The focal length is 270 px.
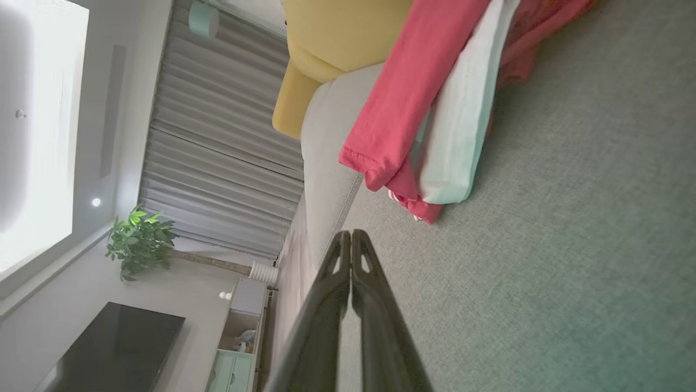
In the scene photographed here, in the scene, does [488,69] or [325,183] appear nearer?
[488,69]

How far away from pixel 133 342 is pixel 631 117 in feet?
10.066

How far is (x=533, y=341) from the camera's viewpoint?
4.62 inches

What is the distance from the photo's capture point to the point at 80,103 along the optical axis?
238.1cm

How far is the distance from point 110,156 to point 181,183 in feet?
2.611

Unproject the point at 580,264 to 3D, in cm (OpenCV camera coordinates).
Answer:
(9.8, 2.0, 11.0)

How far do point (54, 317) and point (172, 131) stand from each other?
7.381 feet

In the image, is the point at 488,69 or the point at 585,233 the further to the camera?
the point at 488,69

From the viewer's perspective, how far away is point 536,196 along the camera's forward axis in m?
0.136

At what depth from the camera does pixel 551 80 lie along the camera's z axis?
146 millimetres

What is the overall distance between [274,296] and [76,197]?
2.379 m

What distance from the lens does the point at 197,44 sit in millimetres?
2971

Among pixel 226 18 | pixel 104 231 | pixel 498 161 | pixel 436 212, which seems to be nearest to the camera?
pixel 498 161

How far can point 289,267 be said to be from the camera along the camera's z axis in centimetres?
294.0

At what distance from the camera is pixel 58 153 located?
2.311m

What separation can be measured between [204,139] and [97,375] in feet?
8.618

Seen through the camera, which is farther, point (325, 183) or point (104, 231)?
point (104, 231)

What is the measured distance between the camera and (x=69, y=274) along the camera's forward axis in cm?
259.4

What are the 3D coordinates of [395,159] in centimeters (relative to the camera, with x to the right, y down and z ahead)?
(3.2, -4.1, 18.7)

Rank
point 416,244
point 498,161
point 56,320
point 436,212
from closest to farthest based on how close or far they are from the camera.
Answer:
point 498,161 < point 436,212 < point 416,244 < point 56,320

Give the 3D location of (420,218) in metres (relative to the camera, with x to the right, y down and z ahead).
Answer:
(0.053, 0.000, 0.197)

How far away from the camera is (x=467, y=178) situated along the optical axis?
16.7 cm

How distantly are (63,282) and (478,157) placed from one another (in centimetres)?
375.2
